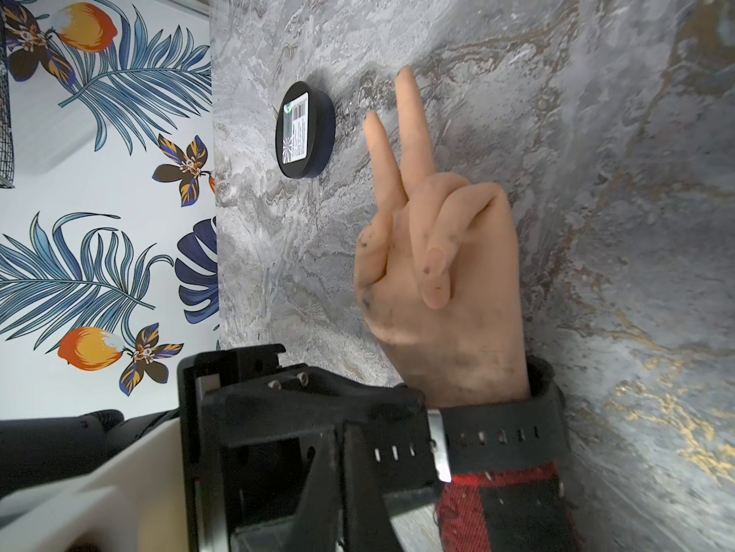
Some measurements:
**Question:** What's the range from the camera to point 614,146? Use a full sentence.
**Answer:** Point 614,146 lies at roughly 13.7 cm from the camera.

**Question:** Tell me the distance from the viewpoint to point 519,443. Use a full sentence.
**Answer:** In this image, the depth of point 519,443 is roughly 13.0 cm.

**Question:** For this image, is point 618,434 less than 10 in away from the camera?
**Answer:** yes

